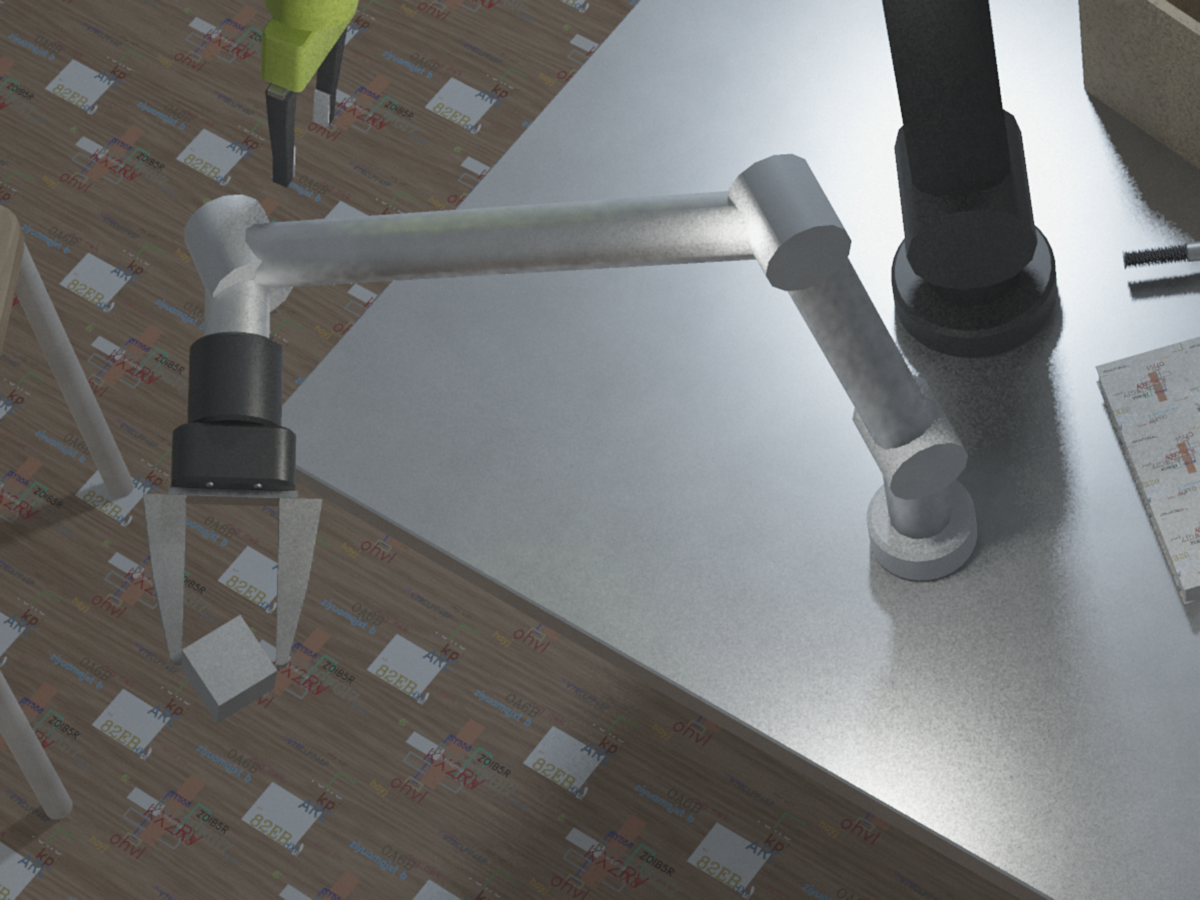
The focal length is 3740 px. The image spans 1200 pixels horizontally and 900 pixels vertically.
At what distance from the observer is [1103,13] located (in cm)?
296.4

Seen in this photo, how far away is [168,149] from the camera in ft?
13.731

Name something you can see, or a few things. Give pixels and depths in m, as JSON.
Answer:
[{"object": "block", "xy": [228, 669], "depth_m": 2.609}]

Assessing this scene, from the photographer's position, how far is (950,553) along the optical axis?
2.809 meters

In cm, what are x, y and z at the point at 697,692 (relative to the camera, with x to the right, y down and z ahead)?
(7.3, 18.2, 280.9)

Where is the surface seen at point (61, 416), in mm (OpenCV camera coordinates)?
(-575, -36, 3999)

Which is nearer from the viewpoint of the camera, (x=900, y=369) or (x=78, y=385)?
(x=900, y=369)

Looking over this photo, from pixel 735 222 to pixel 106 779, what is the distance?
1463 mm

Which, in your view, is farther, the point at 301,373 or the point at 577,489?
the point at 301,373

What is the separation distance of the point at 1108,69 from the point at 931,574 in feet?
1.555

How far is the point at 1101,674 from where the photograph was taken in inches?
108.92

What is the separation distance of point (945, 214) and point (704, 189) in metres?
0.323

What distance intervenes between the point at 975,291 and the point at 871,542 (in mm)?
224

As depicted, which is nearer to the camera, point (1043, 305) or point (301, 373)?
point (1043, 305)

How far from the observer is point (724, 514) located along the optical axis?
2.894 m

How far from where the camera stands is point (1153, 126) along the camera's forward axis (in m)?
3.023

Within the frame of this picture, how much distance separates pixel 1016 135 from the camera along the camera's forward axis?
2.866 m

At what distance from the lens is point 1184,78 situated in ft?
9.621
